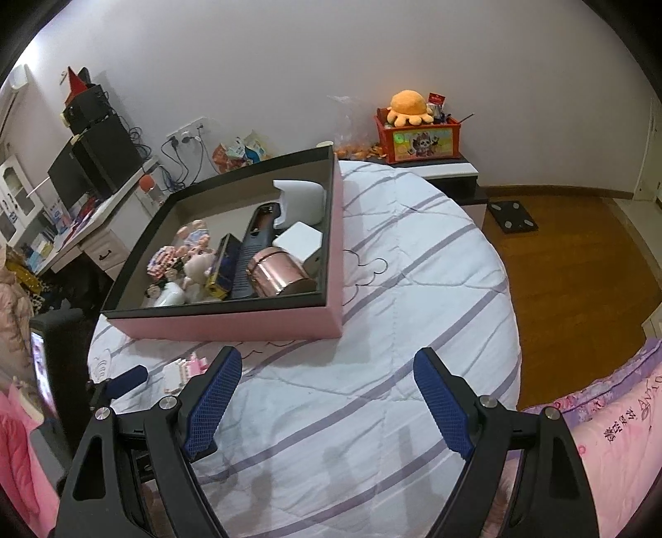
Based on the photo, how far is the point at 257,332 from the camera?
0.200 metres

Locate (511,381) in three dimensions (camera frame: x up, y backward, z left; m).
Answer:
(-0.071, -0.140, -0.135)

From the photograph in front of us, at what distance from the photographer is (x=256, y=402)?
179 mm

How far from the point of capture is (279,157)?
0.313 meters

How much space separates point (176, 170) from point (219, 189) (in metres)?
1.114

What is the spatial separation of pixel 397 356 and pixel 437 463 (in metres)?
0.084

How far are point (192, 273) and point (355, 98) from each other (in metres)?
0.973

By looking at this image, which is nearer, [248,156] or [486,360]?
[486,360]

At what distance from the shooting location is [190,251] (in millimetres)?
254

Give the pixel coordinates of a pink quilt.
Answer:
(620, 435)

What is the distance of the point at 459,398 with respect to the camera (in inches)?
2.84

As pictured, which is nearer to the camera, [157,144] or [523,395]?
[523,395]

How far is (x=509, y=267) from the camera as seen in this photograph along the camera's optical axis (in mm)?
960

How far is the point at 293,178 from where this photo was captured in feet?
1.089

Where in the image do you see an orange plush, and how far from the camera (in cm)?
(409,106), 76.2 cm

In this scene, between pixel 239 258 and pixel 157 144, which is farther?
pixel 157 144

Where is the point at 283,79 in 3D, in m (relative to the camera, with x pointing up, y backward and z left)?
(0.868, -0.818, 0.183)

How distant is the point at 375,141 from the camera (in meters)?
1.045

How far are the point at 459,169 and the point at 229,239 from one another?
0.932 meters
